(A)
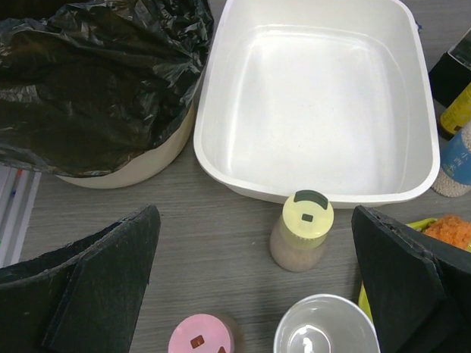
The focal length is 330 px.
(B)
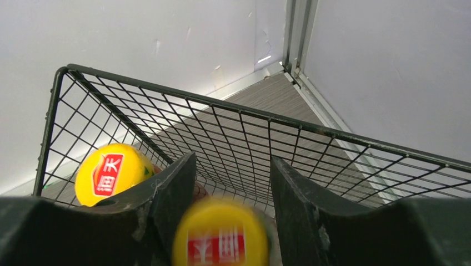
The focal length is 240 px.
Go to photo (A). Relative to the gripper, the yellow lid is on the right.
